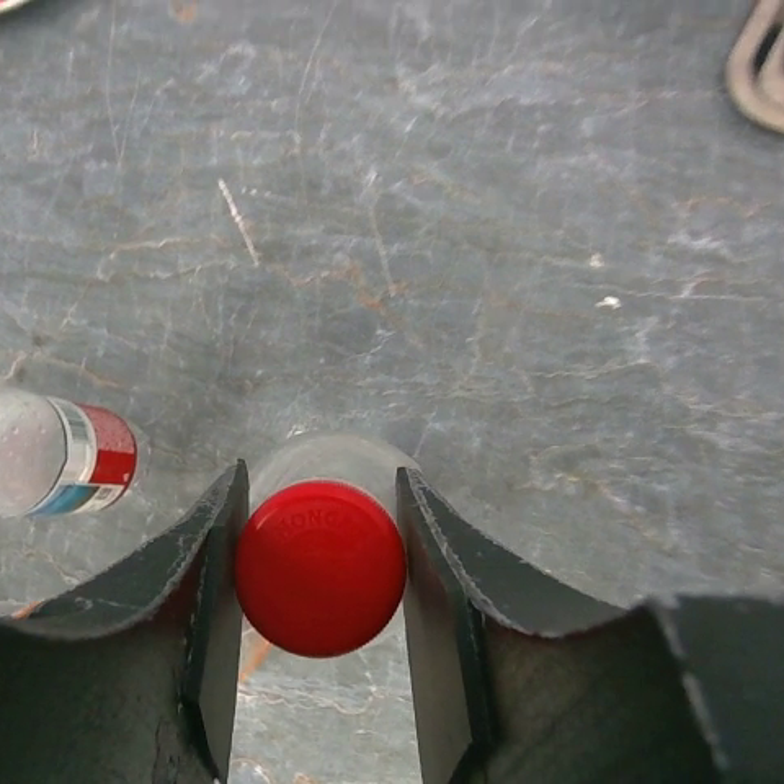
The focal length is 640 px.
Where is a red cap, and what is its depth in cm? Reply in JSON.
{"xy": [320, 559], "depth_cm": 11.6}
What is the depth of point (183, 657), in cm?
7.7
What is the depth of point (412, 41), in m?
0.407
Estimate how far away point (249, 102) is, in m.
0.423
